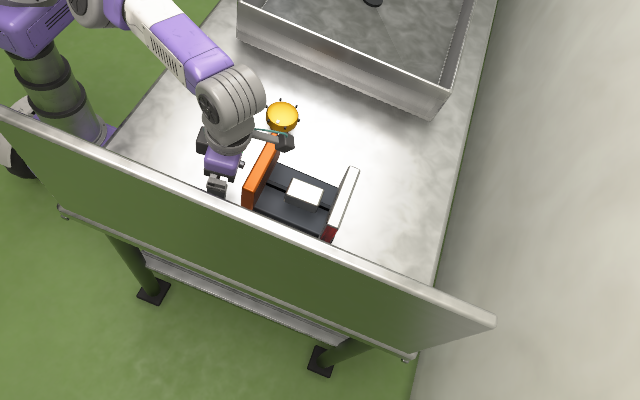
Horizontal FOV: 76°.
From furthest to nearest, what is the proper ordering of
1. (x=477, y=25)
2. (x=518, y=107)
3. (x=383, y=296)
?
(x=518, y=107) → (x=477, y=25) → (x=383, y=296)

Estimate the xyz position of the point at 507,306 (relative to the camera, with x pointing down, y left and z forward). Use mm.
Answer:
(324, -570, 1247)

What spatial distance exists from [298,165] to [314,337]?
24.23 inches

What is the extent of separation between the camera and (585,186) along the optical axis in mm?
1119

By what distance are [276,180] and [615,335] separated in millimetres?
777

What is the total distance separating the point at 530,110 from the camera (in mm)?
1673

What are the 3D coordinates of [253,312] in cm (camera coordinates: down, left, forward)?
(36.7, 21.7, 133.8)

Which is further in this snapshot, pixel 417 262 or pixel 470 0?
pixel 470 0

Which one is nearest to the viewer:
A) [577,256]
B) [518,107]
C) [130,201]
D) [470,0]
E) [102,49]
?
[130,201]

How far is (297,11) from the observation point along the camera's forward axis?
128.1cm

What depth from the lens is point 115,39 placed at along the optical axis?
7.103 feet

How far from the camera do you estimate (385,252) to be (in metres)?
0.980

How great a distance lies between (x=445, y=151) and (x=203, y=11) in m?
1.863

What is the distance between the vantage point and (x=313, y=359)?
163.1 centimetres

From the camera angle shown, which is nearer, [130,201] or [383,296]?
[383,296]

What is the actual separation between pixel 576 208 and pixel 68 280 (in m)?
1.771

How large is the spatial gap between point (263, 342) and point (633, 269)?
1254 millimetres

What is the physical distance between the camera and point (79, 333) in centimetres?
152.7

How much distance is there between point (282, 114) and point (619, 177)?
0.849 m

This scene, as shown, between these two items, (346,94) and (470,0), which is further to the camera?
(470,0)

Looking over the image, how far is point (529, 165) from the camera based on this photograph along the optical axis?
1485mm

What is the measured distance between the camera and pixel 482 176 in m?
1.885

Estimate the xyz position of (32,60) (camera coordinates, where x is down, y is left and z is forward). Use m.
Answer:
(-0.374, 0.771, 1.100)
